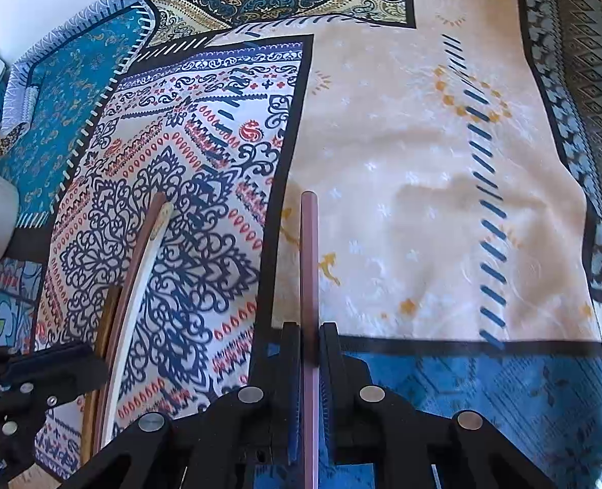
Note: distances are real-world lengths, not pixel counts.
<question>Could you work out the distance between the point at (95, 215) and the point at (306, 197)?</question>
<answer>0.142 m</answer>
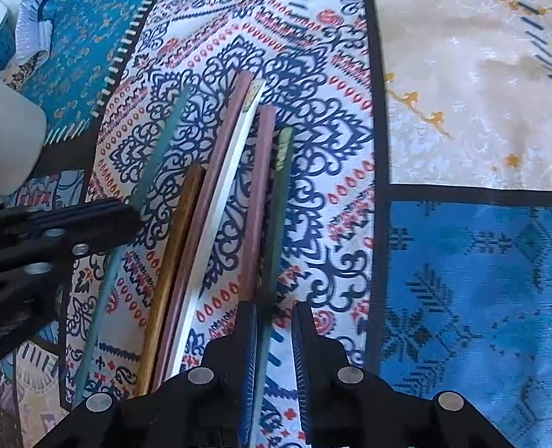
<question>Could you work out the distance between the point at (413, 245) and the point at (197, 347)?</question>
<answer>0.101 m</answer>
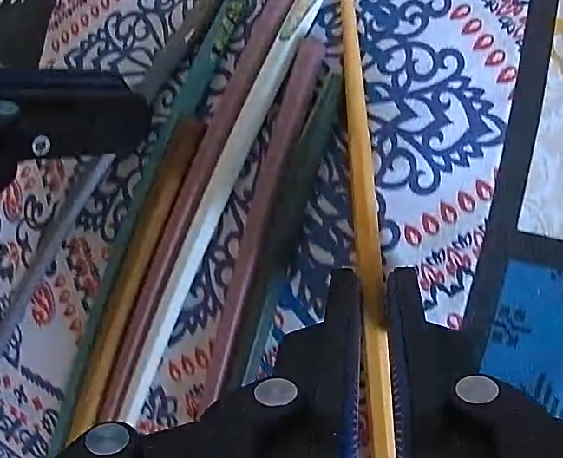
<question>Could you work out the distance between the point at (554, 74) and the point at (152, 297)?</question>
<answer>0.122 m</answer>
